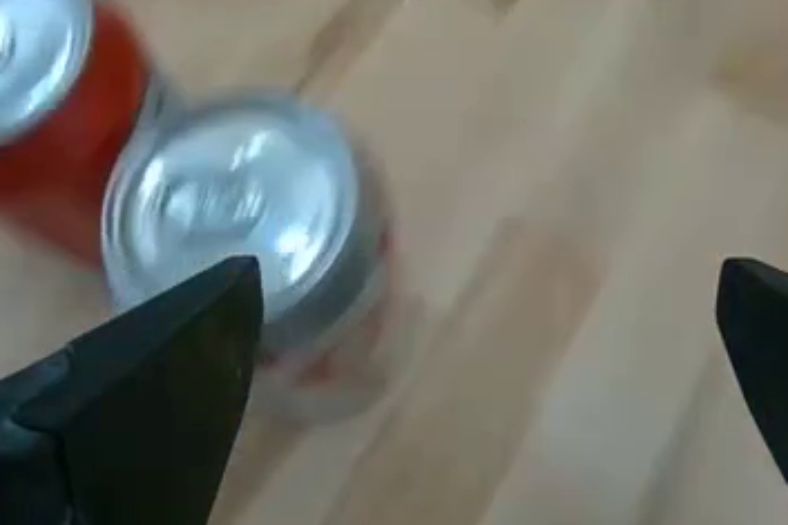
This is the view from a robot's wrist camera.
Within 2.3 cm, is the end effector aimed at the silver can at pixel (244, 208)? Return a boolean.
False
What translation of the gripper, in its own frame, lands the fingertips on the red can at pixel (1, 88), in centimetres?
Left 10.9 cm, up 1.5 cm, forward 6.5 cm.
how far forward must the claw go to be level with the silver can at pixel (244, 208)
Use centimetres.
About 4.4 cm.
